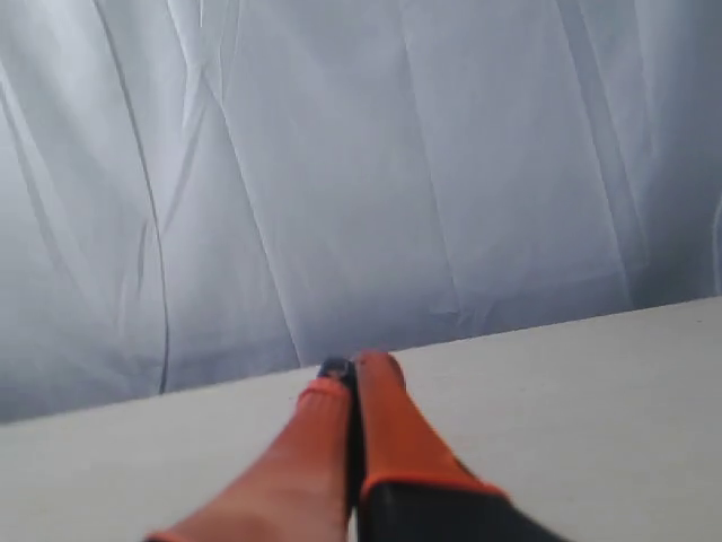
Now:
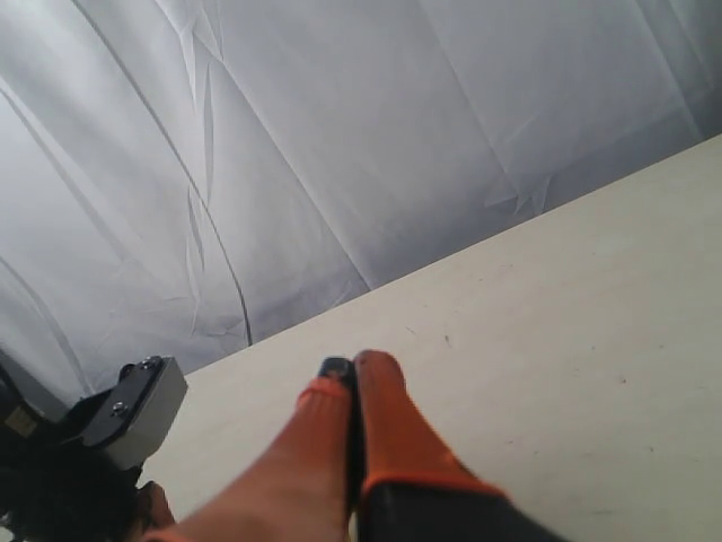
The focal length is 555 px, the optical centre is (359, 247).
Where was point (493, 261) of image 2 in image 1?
[426, 369]
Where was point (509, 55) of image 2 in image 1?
[482, 185]
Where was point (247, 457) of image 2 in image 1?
[129, 514]
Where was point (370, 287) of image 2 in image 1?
[301, 363]
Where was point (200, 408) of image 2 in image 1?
[90, 447]
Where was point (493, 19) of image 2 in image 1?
[476, 150]
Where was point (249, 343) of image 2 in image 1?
[160, 390]
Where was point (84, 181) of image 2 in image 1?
[44, 183]
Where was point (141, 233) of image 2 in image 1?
[85, 249]
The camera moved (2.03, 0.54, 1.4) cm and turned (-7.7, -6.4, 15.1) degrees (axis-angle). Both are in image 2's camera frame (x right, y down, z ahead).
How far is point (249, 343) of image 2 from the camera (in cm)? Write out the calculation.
In image 1: (160, 390)
Lens distortion: small
With the camera's turn undone = (160, 390) rotated by (7.7, 6.4, -15.1) degrees = (263, 346)
Parallax in x = 263 - 249 = 14 px
Pixels from centre = 263 - 359 = -96 px
Depth = (focal length × move right - pixels from centre × move ahead) / parallax = (555 × 2.03 - (-96) × 1.4) / 14 = (1126.65 - (-134.4)) / 14 = 1261.05 / 14 = 90.1 cm
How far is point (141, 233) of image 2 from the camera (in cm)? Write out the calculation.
In image 1: (85, 249)
Lens distortion: small
With the camera's turn undone = (85, 249) rotated by (7.7, 6.4, -15.1) degrees = (158, 237)
Parallax in x = 158 - 141 = 17 px
Pixels from centre = 158 - 359 = -201 px
Depth = (focal length × move right - pixels from centre × move ahead) / parallax = (555 × 2.03 - (-201) × 1.4) / 17 = (1126.65 - (-281.4)) / 17 = 1408.05 / 17 = 82.8 cm
